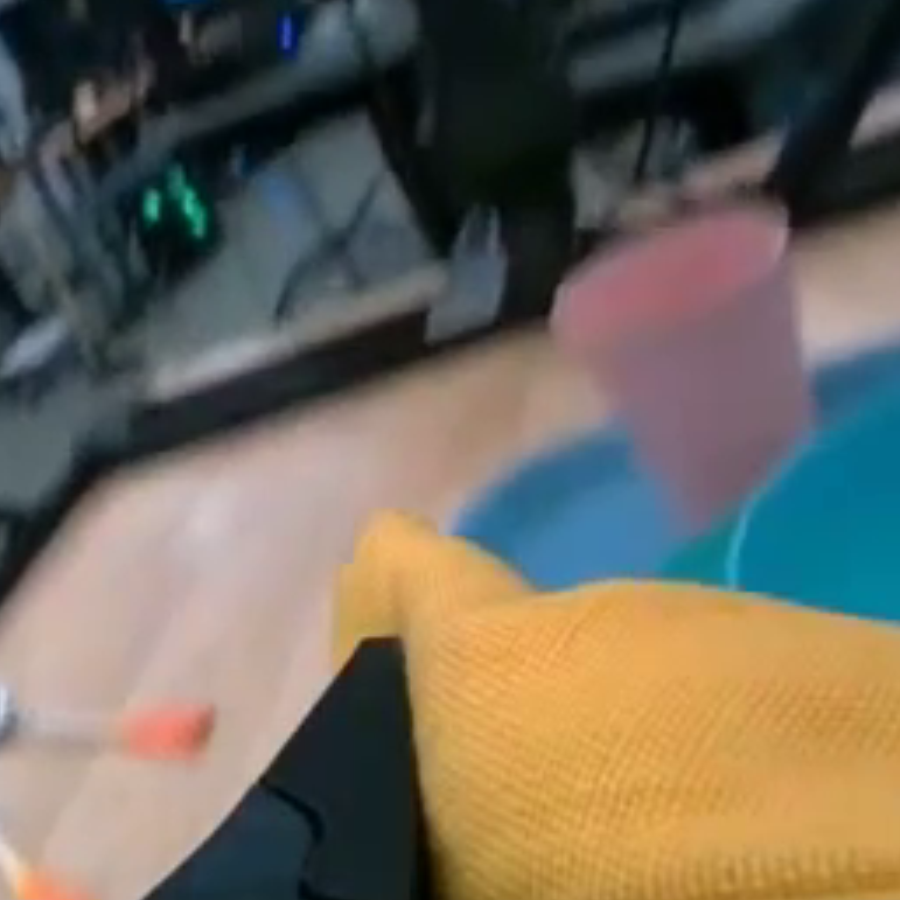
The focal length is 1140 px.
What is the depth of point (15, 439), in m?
4.252
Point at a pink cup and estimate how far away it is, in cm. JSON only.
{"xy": [712, 337], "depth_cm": 36.3}
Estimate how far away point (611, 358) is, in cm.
37.8
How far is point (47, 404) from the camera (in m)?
4.421
